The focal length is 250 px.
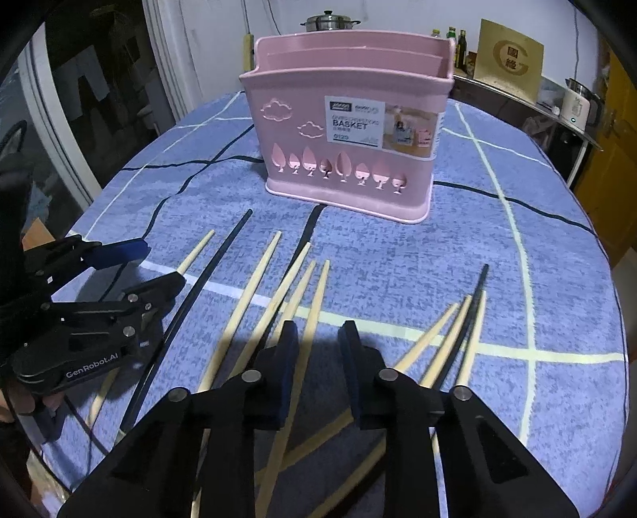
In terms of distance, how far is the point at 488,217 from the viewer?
0.170m

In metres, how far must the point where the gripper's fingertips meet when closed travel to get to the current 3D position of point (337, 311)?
0.018

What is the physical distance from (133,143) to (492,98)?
3842 millimetres

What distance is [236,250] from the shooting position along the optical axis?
174mm

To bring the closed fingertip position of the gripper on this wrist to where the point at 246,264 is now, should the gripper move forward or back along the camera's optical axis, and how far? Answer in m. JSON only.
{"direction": "forward", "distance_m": 0.035}

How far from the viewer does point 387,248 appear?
16.1 cm

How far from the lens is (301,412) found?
108 mm

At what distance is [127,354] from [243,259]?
102mm

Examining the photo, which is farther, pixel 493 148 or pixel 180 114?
pixel 180 114

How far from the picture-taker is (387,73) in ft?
0.323

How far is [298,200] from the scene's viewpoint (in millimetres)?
196

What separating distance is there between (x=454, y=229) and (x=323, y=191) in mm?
109

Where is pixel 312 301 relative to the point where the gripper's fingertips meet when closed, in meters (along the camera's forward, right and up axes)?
(0.015, -0.004, 0.017)

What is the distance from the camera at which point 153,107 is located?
1247 mm

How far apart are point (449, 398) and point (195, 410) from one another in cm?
8.2

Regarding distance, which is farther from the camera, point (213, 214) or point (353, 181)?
point (213, 214)

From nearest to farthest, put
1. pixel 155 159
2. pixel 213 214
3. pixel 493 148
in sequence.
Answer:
1. pixel 213 214
2. pixel 493 148
3. pixel 155 159

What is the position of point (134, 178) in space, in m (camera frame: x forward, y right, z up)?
(0.288, -0.286, 0.140)

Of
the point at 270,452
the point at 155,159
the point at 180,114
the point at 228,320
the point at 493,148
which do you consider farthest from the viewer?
the point at 180,114

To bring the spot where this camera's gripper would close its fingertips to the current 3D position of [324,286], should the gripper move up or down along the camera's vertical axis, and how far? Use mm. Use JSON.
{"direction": "up", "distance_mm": 25}

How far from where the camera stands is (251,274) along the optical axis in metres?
0.159

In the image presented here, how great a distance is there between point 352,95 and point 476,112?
16.39 inches

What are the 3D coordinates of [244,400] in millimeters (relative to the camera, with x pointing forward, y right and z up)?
(66, -23, -42)

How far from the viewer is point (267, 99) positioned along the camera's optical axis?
141 millimetres

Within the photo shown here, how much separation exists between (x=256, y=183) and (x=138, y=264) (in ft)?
0.443

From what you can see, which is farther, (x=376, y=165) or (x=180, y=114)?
(x=180, y=114)

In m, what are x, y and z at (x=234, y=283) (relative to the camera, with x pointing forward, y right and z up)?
(0.157, -0.055, -0.010)
